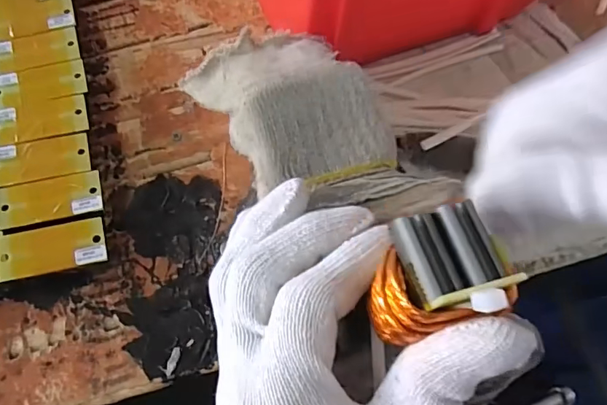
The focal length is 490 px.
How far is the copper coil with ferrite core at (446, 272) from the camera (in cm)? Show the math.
Edges: (372, 326), (526, 274)
Actual size ≈ 5.6 cm
Size in pixels = sqrt((526 - 372)^2 + (326 - 274)^2) = 163 px
Depth = focal length * actual size / size in pixels = 490 * 5.6 / 163 = 16.8 cm
